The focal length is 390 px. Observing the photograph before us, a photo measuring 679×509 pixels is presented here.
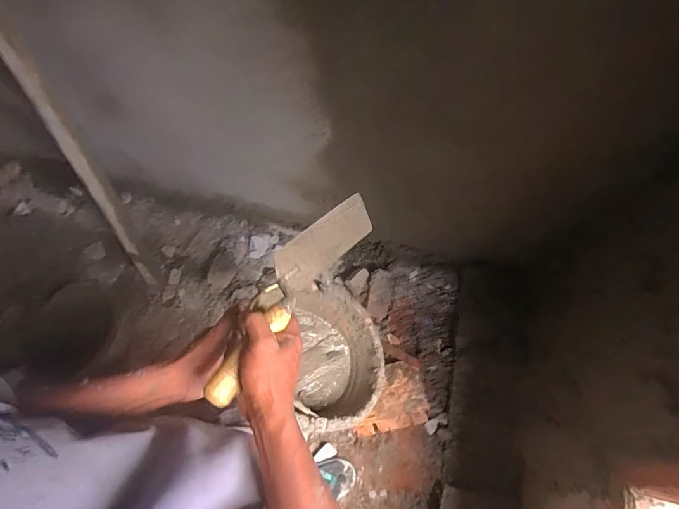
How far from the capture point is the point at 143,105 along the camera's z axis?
3.211 feet

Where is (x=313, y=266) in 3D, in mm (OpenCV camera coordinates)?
(-33, 15, 505)

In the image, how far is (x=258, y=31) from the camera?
0.69 meters

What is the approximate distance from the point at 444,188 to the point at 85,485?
1009 mm

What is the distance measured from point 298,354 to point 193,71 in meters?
0.71

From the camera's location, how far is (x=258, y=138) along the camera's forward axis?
98.3 centimetres

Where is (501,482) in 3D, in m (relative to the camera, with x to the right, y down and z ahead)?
(0.422, 0.596, 1.027)

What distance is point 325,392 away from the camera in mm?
698

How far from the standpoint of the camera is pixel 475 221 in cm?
115.1

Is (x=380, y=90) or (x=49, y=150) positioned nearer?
(x=380, y=90)

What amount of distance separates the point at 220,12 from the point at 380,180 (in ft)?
1.82

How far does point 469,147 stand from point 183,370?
815 millimetres

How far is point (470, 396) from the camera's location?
44.81 inches

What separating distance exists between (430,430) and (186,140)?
1061mm

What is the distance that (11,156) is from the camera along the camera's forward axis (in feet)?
4.19

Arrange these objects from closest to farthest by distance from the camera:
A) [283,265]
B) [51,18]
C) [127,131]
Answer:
[283,265] < [51,18] < [127,131]

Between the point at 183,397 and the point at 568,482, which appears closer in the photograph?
the point at 183,397

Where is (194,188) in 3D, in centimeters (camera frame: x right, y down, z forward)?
(-46.0, -21.1, 125.2)

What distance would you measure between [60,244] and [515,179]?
1421 mm

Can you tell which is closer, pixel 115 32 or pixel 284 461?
pixel 284 461

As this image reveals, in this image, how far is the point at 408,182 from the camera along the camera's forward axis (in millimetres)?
1080

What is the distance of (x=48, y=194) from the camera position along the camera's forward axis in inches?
51.03

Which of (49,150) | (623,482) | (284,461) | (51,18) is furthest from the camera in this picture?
(49,150)
